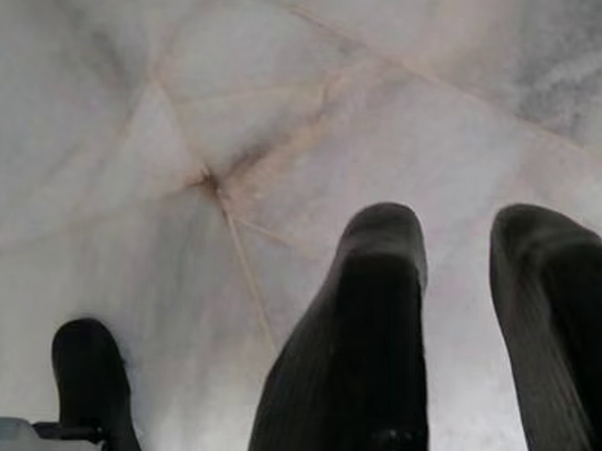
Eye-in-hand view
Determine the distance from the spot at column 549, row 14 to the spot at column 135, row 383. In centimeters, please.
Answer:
They're about 61.9cm apart.
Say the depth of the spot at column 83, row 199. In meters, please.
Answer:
Around 0.725m.
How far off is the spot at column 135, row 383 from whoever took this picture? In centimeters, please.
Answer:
It's 69.6cm away.
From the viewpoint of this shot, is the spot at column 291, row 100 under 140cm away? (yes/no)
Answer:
yes
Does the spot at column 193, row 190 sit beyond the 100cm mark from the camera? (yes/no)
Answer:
no
